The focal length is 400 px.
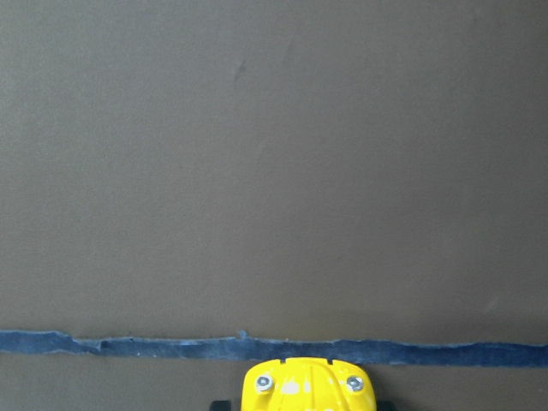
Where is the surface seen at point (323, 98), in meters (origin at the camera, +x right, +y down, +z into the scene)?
(0.019, -0.043, 0.156)

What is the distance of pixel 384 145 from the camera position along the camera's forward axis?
15.6 centimetres

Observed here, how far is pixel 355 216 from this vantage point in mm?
157

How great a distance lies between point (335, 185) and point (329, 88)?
38 millimetres

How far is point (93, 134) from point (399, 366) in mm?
151

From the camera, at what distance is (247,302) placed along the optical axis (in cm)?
15.7

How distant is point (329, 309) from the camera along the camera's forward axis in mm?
157

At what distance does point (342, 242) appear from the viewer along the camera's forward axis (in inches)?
6.17

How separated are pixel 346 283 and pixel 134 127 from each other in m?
0.103

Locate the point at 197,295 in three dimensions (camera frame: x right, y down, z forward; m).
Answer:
(-0.030, 0.035, 0.157)

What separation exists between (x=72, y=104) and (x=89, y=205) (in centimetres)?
4.0

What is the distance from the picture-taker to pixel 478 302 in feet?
0.517

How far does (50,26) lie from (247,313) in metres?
0.137

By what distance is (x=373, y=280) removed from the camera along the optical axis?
0.516 feet

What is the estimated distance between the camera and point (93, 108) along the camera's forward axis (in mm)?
155

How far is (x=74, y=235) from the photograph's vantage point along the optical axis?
15.6cm

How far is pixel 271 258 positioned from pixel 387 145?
6.3cm

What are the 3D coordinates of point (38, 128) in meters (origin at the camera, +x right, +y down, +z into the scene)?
(-0.092, -0.031, 0.156)
